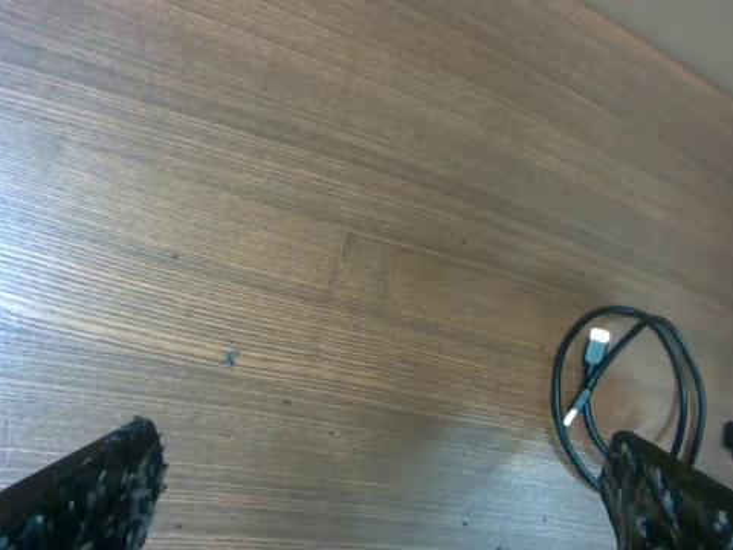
point [161, 150] distance from lens: 0.287 m
depth of point [203, 260]: 0.286 m
point [11, 379] camera range: 0.245 m
point [429, 121] camera distance: 0.357 m
point [509, 103] distance to camera: 0.388 m
point [503, 181] distance from point [161, 150]: 0.237 m
